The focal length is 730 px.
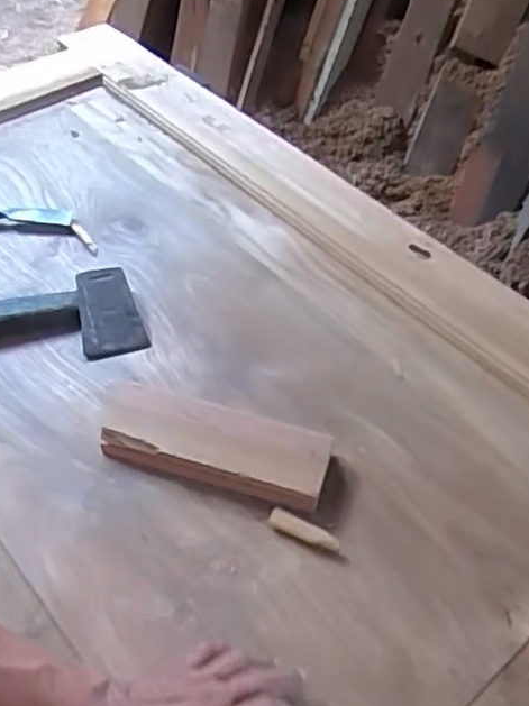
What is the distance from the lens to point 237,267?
0.92 metres

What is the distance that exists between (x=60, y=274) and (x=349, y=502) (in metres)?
0.46

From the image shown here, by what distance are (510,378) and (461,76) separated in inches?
25.97

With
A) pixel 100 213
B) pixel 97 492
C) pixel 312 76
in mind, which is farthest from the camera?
pixel 312 76

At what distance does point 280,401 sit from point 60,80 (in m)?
0.72

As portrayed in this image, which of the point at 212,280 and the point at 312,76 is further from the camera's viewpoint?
the point at 312,76

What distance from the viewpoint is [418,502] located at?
0.73m

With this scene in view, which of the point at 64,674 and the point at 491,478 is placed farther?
the point at 491,478

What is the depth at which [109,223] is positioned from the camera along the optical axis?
974 millimetres

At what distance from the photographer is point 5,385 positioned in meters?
0.79

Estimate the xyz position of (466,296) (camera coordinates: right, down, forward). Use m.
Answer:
(0.249, -0.070, 0.914)

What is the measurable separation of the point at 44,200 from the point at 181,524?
0.54 metres

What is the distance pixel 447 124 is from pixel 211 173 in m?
0.48

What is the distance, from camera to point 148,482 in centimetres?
72.3

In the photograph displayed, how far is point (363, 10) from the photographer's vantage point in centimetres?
136.7

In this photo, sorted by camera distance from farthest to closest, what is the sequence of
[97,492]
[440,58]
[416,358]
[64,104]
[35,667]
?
[440,58] → [64,104] → [416,358] → [97,492] → [35,667]

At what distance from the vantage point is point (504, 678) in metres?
0.62

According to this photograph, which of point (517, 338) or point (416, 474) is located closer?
point (416, 474)

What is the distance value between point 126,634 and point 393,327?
0.46 metres

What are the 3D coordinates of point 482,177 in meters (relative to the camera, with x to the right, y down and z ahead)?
(0.373, -0.301, 1.270)

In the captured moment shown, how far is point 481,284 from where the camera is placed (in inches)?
36.85

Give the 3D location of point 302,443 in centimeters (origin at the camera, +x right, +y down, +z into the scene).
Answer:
(3.7, 8.8, 71.6)

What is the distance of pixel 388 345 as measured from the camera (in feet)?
2.79
